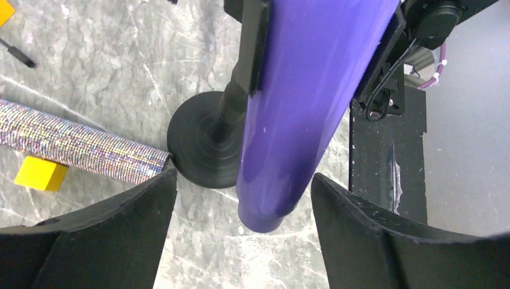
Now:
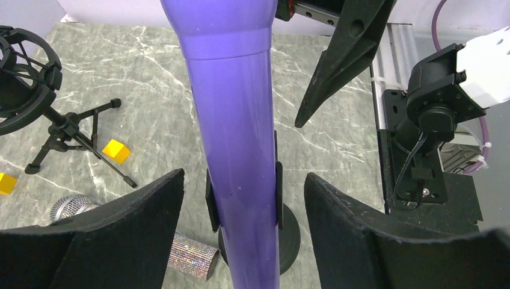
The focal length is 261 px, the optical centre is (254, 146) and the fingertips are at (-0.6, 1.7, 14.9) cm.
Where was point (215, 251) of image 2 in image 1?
[166, 155]
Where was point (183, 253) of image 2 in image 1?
[123, 158]
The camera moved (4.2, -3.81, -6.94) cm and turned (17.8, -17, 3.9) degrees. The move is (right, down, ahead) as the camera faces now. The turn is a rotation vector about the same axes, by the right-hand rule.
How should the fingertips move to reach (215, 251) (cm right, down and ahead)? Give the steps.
In image 1: (166, 155)
Lens distortion: small
With the camera's turn undone = (166, 155) rotated by (-17.8, 17, -3.9) degrees = (248, 241)
Disparity in x = 248 - 215 = 33 px
Pixels from centre = 248 - 254 = -6 px
Depth = (focal length × move right - pixels from centre × move ahead) / disparity = (261 × 4.2 - (-6) × (-6.94)) / 33 = (1096.2 - 41.64) / 33 = 1054.56 / 33 = 32.0 cm
Right of the camera = (x - centre x) × depth / focal length = (215 - 254) × 32.0 / 261 = -4.8 cm
Down from the camera = (y - centre y) × depth / focal length = (251 - 146) × 32.0 / 261 = 12.9 cm
Offset = (right, down, depth) - fingertips = (-4.8, 12.9, 32.0) - (-0.6, 1.7, 14.9) = (-4.2, 11.2, 17.1) cm
Between the fingers? no
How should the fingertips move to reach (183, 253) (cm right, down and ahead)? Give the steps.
In image 1: (123, 158)
Lens distortion: small
With the camera's turn undone = (123, 158) rotated by (-17.8, 17, -3.9) degrees = (209, 245)
Disparity in x = 209 - 183 = 26 px
Pixels from centre = 209 - 254 = -45 px
Depth = (focal length × move right - pixels from centre × move ahead) / disparity = (261 × 4.2 - (-45) × (-6.94)) / 26 = (1096.2 - 312.3) / 26 = 783.9 / 26 = 30.1 cm
Right of the camera ≈ -8.2 cm
Down from the camera ≈ 12.5 cm
Offset = (right, down, depth) - fingertips = (-8.2, 12.5, 30.1) - (-0.6, 1.7, 14.9) = (-7.6, 10.8, 15.2) cm
Between the fingers? no
